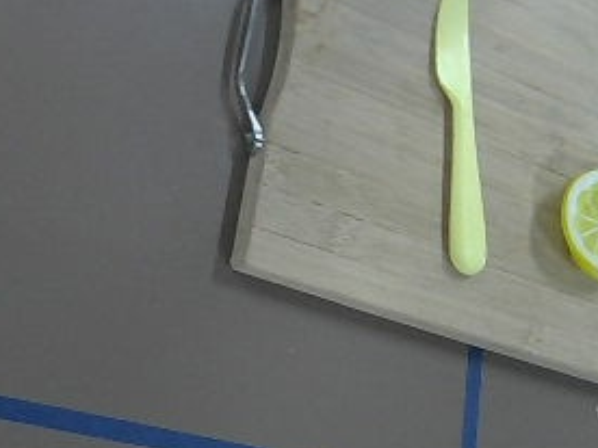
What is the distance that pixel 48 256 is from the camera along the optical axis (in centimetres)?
45.3

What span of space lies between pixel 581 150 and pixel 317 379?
223mm

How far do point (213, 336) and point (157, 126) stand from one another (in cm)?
10.7

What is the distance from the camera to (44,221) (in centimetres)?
45.5

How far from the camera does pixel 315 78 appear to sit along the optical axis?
53.0cm

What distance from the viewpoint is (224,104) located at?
1.695 feet

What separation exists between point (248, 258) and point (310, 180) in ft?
0.183

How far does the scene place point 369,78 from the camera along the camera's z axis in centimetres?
54.8

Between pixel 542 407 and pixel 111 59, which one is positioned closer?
pixel 111 59

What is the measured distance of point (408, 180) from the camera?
0.552m

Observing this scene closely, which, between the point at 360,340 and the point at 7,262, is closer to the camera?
the point at 7,262

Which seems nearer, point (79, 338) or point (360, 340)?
point (79, 338)

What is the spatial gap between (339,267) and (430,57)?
0.136 metres

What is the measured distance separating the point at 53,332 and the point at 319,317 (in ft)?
0.475

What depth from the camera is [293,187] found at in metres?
0.512

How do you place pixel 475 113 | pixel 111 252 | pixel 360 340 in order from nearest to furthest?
1. pixel 111 252
2. pixel 360 340
3. pixel 475 113

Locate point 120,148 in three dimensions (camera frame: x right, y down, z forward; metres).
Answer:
(-0.086, -0.037, 0.481)

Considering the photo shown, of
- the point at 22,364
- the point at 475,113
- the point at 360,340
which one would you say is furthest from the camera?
the point at 475,113

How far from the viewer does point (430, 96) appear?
56.9 centimetres

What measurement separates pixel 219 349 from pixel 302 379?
0.049 metres

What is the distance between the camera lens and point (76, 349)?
1.491 feet

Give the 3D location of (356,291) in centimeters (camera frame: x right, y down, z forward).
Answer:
(2.9, 3.4, 52.4)

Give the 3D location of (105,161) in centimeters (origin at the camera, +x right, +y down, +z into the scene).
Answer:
(-9.2, -3.0, 47.6)
